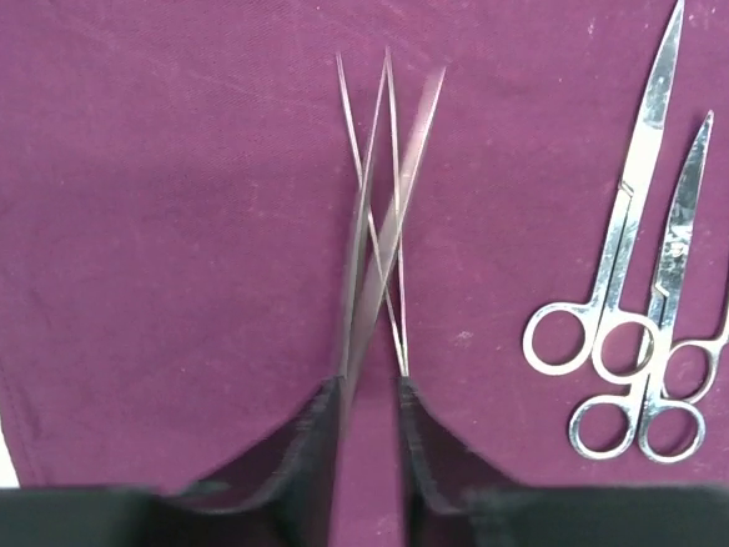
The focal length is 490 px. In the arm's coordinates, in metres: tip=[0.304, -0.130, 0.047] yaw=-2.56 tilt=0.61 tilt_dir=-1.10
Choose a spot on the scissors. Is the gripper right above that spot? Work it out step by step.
Scissors: at (601, 315)
Where the gripper would land: (366, 351)
Offset right in the picture: about 0.088 m
Offset up in the picture: about 0.012 m
Picture right, in the arm's axes = (cos(yaw), sin(yaw)) = (cos(-2.56), sin(-2.56)) = (-0.836, -0.549)
Picture up, in the arm's axes = (-sin(yaw), cos(yaw)) = (0.549, -0.836)
Move = offset right * picture right + offset up * picture up = 0.088 * (-0.836, -0.549) + 0.012 * (0.549, -0.836) = (-0.067, -0.058) m
Goal = tip + move = (0.304, -0.130) + (-0.067, -0.058) = (0.237, -0.188) m
Length of the move = sqrt((-0.067)^2 + (-0.058)^2) = 0.089 m
Lined up (within 0.02 m)? 0.089 >= 0.02, so no
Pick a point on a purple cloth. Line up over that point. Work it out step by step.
Purple cloth: at (172, 177)
Where the gripper would land: (366, 351)
Offset right in the picture: about -0.062 m
Offset up in the picture: about 0.061 m
Picture right, in the arm's axes = (cos(yaw), sin(yaw)) = (cos(-2.56), sin(-2.56)) = (-0.836, -0.549)
Picture up, in the arm's axes = (-sin(yaw), cos(yaw)) = (0.549, -0.836)
Move = offset right * picture right + offset up * picture up = -0.062 * (-0.836, -0.549) + 0.061 * (0.549, -0.836) = (0.085, -0.017) m
Goal = tip + move = (0.304, -0.130) + (0.085, -0.017) = (0.389, -0.147) m
Length of the move = sqrt(0.085^2 + (-0.017)^2) = 0.087 m
Lined up before the move (within 0.02 m)? 0.087 >= 0.02, so no
